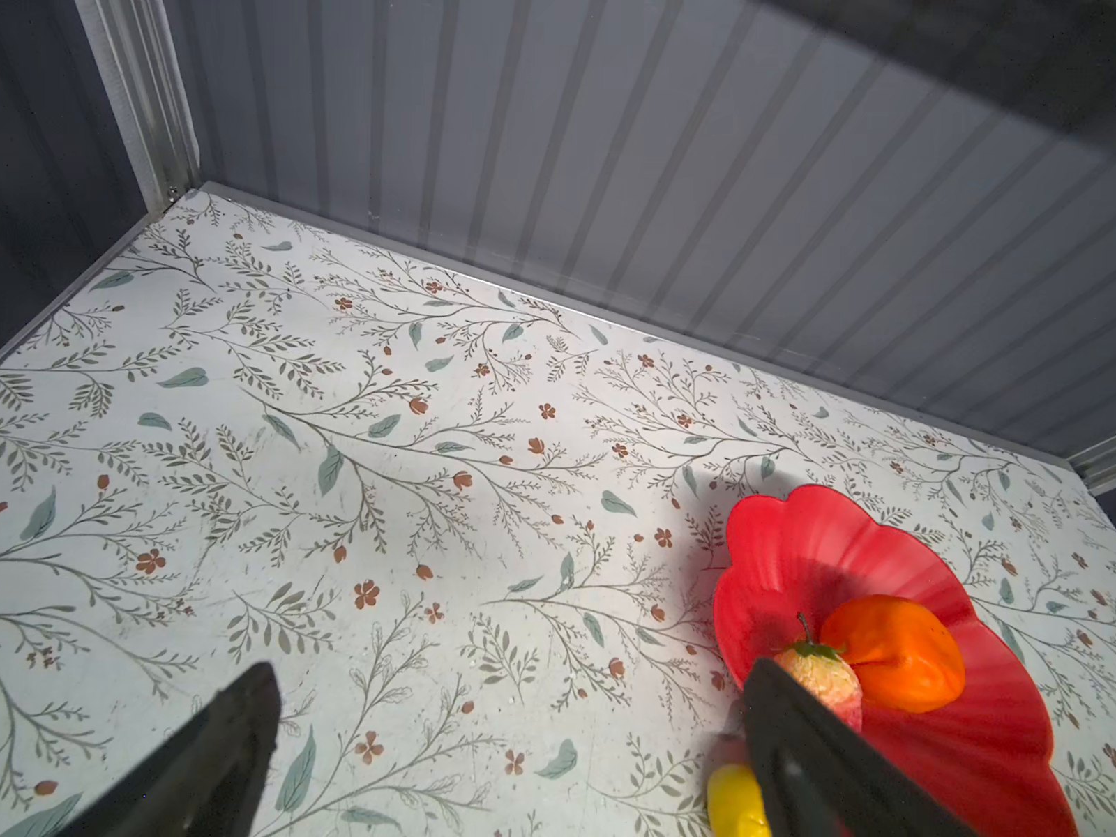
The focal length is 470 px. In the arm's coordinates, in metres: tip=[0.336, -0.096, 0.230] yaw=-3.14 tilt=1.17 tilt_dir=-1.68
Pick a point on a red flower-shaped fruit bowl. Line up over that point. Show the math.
Red flower-shaped fruit bowl: at (814, 556)
Going straight down, the gripper lands at: (407, 781)
Offset right in the image: about 0.320 m
Offset up in the image: about 0.144 m
Image right, in the arm's axes = (cos(yaw), sin(yaw)) = (cos(-3.14), sin(-3.14)) = (-1.000, -0.002)
Image up, in the arm's axes = (-sin(yaw), cos(yaw)) = (0.002, -1.000)
Move = offset right * image right + offset up * image up = 0.320 * (-1.000, -0.002) + 0.144 * (0.002, -1.000) = (-0.320, -0.145) m
New position = tip + move = (0.336, -0.096) + (-0.320, -0.145) = (0.016, -0.241) m
Length of the move = sqrt((-0.320)^2 + (-0.145)^2) = 0.351 m
Lined up before the move (within 0.02 m)? 0.351 >= 0.02, so no
